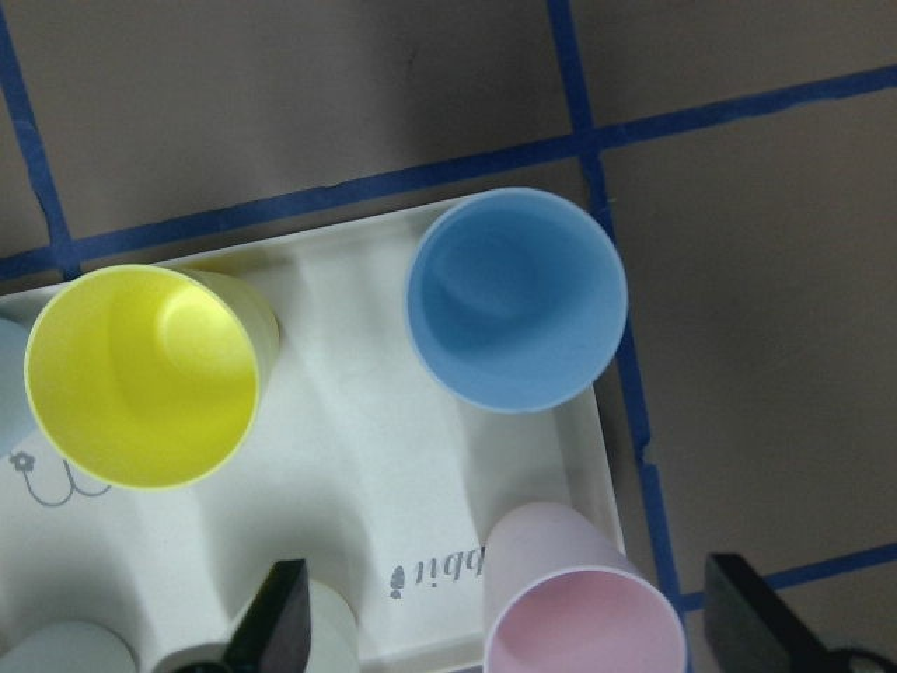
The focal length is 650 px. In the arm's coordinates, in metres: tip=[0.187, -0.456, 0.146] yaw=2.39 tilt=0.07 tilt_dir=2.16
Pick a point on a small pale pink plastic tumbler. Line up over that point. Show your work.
Small pale pink plastic tumbler: at (621, 624)
Spot straight below the gripper: (459, 419)
Error right in the image ≈ 0.064 m
Error up in the image ≈ -0.079 m
Image right, in the arm's axes = (cos(yaw), sin(yaw)) = (cos(2.39), sin(2.39)) = (-0.731, 0.683)
Image up, in the arm's axes = (-sin(yaw), cos(yaw)) = (-0.683, -0.731)
Move = error right × image right + error up × image up = 0.064 × (-0.731, 0.683) + (-0.079) × (-0.683, -0.731) = (0.007, 0.101) m
Goal = tip + move = (0.187, -0.456) + (0.007, 0.101) = (0.194, -0.355) m
Distance to move = √(0.007² + 0.101²) = 0.101 m
Lined up already (within 0.02 m)? 0.101 ≥ 0.02, so no
